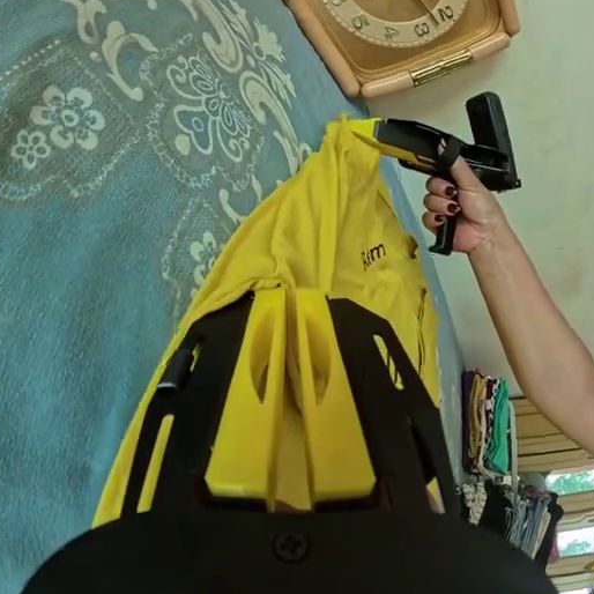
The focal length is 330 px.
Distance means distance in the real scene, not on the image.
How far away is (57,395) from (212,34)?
1.047 ft

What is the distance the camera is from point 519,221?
851 mm

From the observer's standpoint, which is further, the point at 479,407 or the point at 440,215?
the point at 479,407

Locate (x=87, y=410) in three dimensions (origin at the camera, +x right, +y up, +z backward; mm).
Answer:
(-93, -51, -122)

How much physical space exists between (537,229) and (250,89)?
3.227 feet

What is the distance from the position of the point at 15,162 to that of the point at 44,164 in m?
0.015

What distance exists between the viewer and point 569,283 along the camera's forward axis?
989 mm

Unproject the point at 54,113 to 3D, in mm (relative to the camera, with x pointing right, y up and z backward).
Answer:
(-122, 93, -121)

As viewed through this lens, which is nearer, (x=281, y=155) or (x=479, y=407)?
(x=281, y=155)

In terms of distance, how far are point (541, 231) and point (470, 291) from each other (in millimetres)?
358

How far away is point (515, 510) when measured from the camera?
0.955 meters

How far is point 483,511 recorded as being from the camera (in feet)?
3.323

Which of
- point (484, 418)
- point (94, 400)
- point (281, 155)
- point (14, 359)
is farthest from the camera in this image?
point (484, 418)

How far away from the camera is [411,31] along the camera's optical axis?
47.8 centimetres

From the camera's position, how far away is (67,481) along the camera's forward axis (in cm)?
10.4

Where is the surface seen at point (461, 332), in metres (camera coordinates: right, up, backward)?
(0.748, -0.158, -1.365)

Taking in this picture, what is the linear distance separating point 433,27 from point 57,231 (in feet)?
2.315

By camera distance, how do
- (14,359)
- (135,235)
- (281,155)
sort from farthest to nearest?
(281,155), (135,235), (14,359)

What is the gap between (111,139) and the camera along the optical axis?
0.497ft

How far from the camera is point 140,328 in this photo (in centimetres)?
15.6

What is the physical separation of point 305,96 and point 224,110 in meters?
0.200

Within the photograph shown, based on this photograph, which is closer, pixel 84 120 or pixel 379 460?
pixel 379 460

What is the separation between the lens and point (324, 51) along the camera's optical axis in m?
0.483
